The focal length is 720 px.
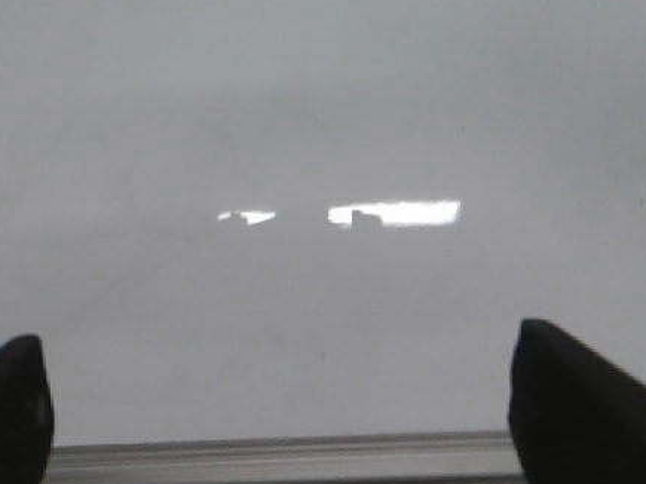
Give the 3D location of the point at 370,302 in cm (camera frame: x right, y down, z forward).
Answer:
(2.0, 2.5, 31.1)

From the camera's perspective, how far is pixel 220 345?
311 millimetres

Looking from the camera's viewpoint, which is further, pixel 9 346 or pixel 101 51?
pixel 101 51

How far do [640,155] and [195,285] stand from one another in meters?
0.192

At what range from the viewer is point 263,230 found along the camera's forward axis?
1.000ft

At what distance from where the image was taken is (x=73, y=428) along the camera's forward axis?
315mm

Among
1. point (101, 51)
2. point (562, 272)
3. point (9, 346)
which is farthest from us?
point (562, 272)

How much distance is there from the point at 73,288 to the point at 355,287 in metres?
0.119

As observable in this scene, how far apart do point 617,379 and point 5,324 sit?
0.270 metres

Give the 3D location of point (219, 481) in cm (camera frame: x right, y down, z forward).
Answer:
(-4.4, 10.1, 31.7)

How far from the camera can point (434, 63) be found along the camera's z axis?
29.8 cm

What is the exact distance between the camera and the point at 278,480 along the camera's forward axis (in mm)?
319

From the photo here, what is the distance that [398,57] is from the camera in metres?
0.297

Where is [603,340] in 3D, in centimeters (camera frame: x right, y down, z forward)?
(11.7, 4.0, 31.7)

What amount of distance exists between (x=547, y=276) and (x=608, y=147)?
0.059 metres

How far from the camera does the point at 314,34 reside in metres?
0.294

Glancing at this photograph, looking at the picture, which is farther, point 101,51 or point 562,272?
point 562,272

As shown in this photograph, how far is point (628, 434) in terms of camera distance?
8.8cm

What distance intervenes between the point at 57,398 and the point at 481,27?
23.7 cm

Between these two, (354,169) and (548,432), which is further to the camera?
(354,169)

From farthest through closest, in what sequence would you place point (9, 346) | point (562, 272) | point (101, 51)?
1. point (562, 272)
2. point (101, 51)
3. point (9, 346)

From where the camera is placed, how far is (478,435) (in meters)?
0.321
